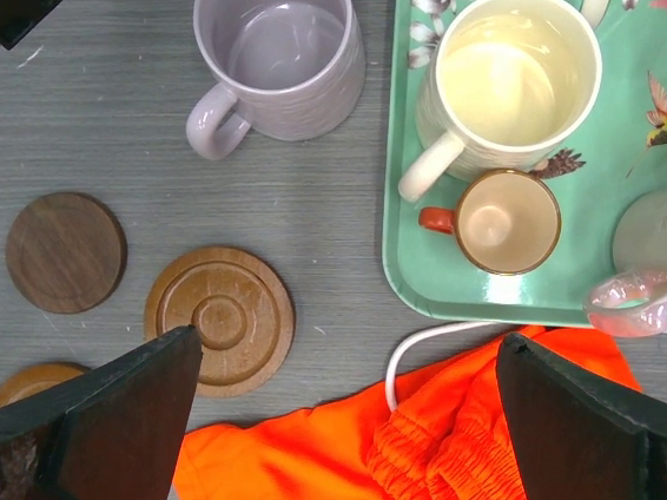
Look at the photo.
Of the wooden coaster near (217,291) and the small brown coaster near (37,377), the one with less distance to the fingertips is the wooden coaster.
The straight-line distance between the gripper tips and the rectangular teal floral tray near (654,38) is 35.3 cm.
